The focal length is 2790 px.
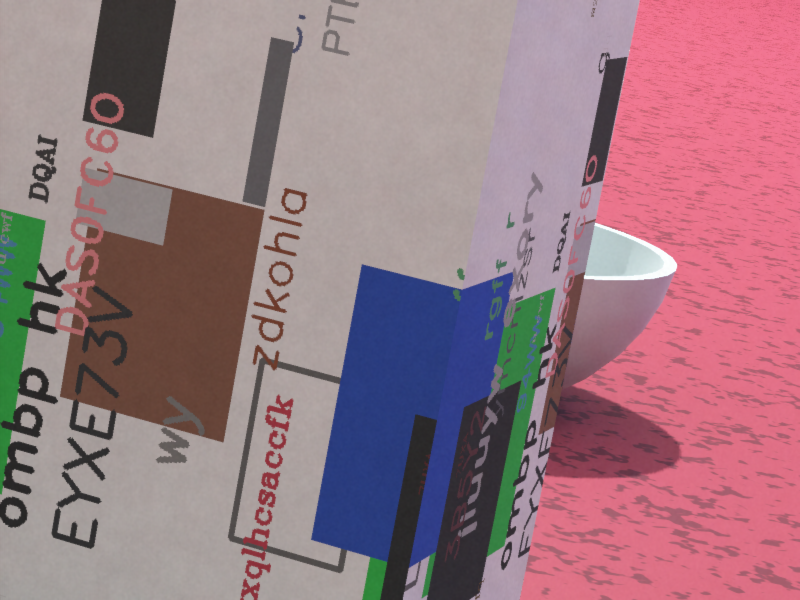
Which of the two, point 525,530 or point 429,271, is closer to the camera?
point 429,271

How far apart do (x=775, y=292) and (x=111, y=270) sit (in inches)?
19.59

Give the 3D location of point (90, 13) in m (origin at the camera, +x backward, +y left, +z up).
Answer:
(-0.385, 0.043, 0.040)

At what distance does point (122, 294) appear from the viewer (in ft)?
1.275

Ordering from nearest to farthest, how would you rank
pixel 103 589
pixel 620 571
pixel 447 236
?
pixel 447 236 → pixel 103 589 → pixel 620 571

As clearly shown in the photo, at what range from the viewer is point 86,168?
38.8 cm

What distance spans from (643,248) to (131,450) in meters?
0.294

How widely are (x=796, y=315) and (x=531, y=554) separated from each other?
0.320m

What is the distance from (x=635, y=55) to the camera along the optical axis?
1533mm

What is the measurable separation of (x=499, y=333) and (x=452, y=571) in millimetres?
35

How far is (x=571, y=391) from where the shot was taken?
67.0 centimetres

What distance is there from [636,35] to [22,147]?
128.7 centimetres

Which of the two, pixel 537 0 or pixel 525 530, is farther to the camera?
pixel 525 530

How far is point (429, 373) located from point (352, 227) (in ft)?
0.073

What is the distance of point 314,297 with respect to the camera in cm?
37.8

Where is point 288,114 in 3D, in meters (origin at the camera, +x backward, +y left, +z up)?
(-0.376, 0.015, 0.025)

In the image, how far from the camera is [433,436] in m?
0.375

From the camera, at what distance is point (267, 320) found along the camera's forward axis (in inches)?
15.01

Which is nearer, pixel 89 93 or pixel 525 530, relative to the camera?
pixel 89 93

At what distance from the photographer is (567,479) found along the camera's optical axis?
586 mm

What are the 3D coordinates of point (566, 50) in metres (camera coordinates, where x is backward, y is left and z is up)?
(-0.389, -0.023, 0.035)

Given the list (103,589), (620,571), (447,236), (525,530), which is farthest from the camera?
(620,571)

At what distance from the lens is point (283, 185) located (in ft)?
1.240
